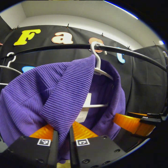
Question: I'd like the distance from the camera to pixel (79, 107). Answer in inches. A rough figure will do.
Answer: 4 inches.

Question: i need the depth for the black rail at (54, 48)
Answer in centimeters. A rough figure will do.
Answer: 18 centimeters.

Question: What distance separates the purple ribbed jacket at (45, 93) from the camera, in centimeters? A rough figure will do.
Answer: 10 centimeters.

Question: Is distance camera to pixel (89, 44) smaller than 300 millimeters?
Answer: Yep.

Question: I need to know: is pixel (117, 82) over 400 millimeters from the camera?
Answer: Nope.

